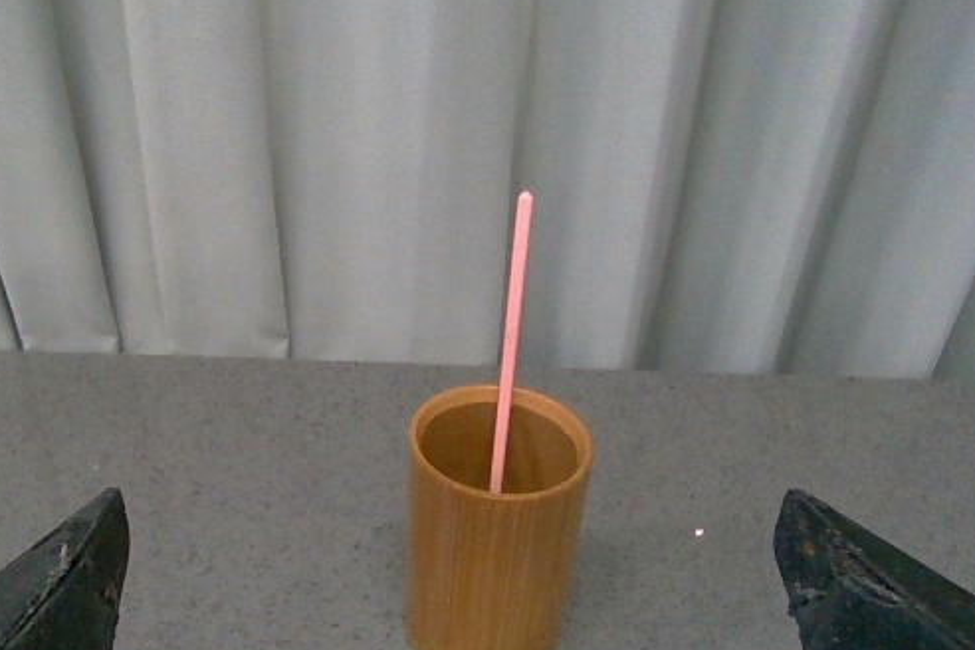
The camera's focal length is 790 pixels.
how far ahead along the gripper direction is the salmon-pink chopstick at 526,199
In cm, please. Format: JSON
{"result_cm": 28.2}

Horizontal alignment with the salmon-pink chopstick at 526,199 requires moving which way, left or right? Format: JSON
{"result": "right"}

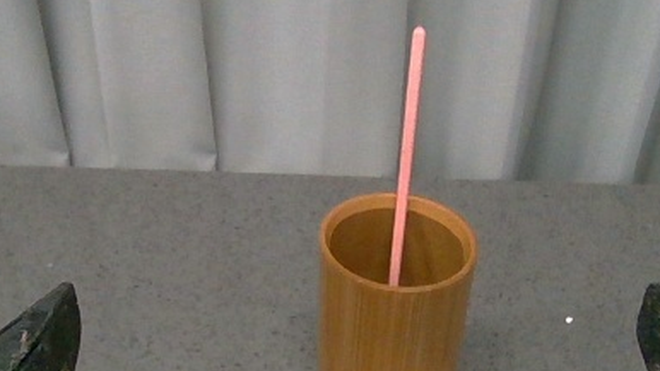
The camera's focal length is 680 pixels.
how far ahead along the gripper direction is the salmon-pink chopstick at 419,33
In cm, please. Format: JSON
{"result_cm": 28.5}

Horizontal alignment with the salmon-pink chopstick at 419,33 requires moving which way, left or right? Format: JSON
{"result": "right"}

